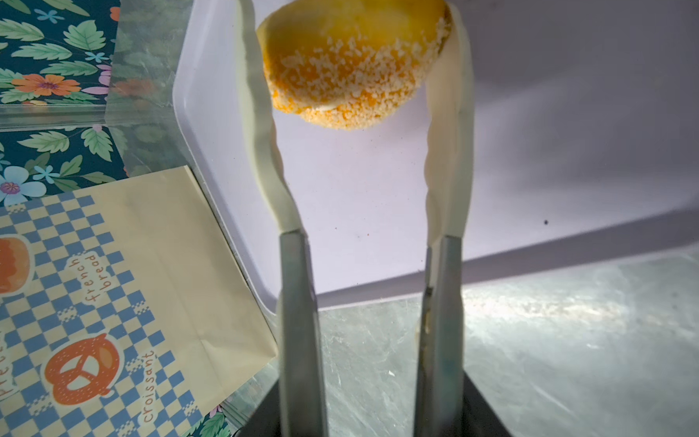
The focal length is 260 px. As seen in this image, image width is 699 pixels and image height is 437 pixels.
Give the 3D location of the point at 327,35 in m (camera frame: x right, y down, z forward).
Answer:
(-0.007, -0.058, 0.089)

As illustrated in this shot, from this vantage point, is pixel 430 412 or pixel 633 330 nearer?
pixel 430 412

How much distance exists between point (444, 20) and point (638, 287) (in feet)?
0.419

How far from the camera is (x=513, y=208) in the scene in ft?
0.399

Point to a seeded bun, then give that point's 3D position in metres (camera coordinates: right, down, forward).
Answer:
(353, 70), at (0.002, -0.049, 0.093)

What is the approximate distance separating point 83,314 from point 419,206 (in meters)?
0.339

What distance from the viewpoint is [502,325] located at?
0.476 feet

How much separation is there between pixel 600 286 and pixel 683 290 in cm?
2.5

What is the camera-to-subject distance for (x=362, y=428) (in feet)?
0.951

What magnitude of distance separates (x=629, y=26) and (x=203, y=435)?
40.77 inches

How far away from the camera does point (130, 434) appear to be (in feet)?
0.906

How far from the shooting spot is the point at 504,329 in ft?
0.477

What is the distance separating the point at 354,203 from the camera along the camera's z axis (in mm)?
191

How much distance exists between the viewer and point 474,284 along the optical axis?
141mm

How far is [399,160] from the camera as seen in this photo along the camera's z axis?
0.510 feet

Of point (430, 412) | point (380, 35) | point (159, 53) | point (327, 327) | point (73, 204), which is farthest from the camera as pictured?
point (159, 53)

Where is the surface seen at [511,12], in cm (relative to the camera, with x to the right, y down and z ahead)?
(6.6, -7.9, 10.1)

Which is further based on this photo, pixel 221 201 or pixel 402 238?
pixel 221 201
